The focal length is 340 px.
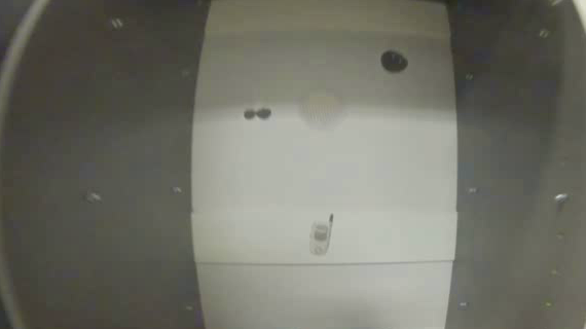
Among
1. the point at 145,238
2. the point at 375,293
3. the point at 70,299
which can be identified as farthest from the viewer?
the point at 375,293

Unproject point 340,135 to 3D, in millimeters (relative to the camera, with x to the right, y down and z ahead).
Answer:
(57, -42, 411)

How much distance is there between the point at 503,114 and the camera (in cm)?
27.7

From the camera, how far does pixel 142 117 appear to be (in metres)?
0.295

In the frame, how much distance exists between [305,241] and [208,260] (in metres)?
0.130

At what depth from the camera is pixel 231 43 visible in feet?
1.426

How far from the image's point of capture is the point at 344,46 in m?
0.422

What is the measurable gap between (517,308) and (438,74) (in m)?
0.342

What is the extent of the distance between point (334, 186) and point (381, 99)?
0.462 feet

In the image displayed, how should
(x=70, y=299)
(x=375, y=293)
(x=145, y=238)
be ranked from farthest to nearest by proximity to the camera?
(x=375, y=293) → (x=145, y=238) → (x=70, y=299)

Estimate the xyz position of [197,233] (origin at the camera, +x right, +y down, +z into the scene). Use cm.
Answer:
(-12.3, 9.5, 41.0)

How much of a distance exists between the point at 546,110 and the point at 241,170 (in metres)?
0.337

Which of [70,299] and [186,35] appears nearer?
[70,299]

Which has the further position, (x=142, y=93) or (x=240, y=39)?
(x=240, y=39)

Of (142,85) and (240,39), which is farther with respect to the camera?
(240,39)

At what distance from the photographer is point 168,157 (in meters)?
0.353

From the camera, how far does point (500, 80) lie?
281mm

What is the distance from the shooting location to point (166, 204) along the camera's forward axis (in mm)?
338

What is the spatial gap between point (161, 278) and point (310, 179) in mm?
215

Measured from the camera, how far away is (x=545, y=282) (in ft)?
0.607

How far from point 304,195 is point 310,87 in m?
0.156

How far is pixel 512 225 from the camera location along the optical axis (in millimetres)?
247

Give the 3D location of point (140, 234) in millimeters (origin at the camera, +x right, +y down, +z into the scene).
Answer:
(-139, 64, 275)
